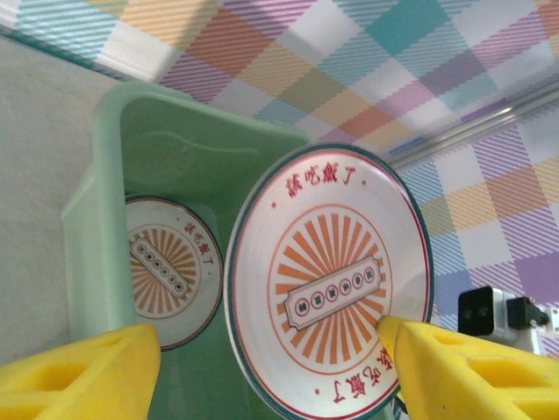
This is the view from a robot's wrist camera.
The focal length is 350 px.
- From this vantage point, how far off is the surface at <114, 376> in inches?
- Approximately 2.7 inches
- Depth-wise, how much farther is the surface at <190, 384> than the surface at <361, 183> in inches?
- Approximately 6.1 inches
- Please compare the surface at <100, 140> and the surface at <76, 83> and say which is nearer to the camera.
- The surface at <100, 140>
